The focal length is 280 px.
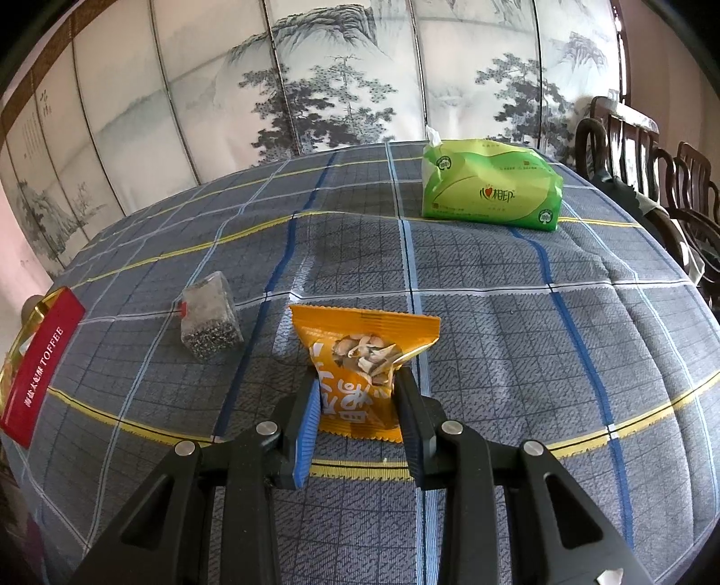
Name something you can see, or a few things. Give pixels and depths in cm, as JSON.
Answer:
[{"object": "green tissue pack", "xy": [491, 189], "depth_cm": 20.1}, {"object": "orange nut packet", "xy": [360, 338], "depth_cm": 11.4}]

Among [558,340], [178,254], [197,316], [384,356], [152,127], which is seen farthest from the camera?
[152,127]

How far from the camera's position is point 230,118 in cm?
78.8

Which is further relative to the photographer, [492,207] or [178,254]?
[178,254]

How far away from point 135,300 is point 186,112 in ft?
3.35

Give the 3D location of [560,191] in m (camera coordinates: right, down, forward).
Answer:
(0.176, -0.100, 0.179)

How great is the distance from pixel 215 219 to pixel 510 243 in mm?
363

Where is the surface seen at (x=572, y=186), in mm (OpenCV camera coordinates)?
(308, -171, 284)

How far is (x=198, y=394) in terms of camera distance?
143 mm

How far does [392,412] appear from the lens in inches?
3.95

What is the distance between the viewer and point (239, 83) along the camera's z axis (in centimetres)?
68.5

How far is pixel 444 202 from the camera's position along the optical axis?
223 millimetres

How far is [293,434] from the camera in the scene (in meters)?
0.07

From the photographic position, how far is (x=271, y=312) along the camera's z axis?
18.0 centimetres

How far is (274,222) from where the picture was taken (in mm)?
264

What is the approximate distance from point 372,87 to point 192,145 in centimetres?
75.5

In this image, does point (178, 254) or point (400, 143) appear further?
point (400, 143)

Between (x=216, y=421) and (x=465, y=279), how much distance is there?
178 mm
